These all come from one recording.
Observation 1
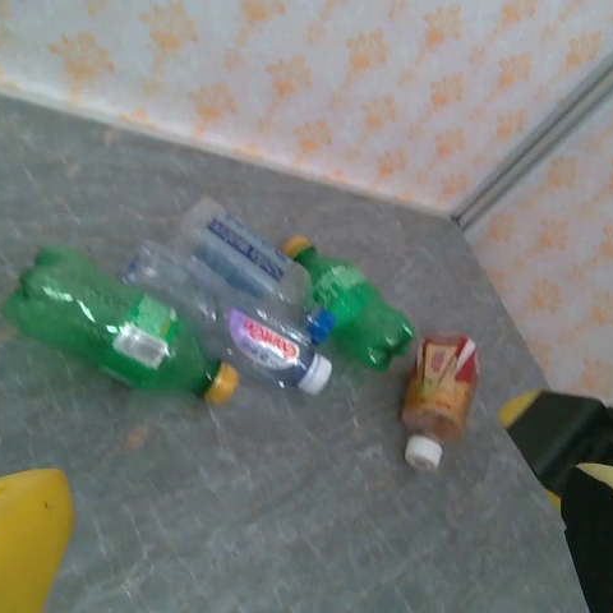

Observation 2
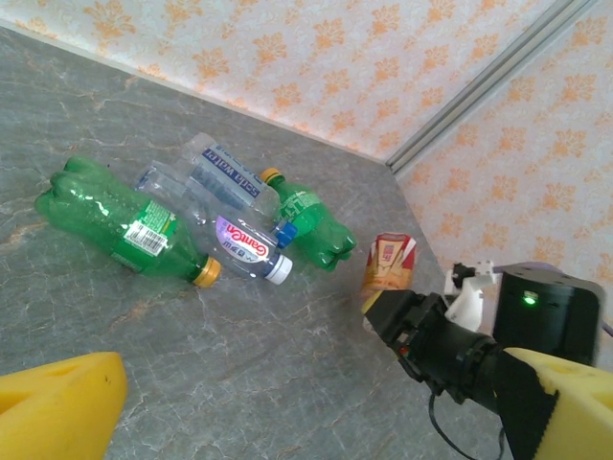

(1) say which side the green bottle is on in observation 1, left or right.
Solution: left
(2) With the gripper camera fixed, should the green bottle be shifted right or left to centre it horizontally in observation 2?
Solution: right
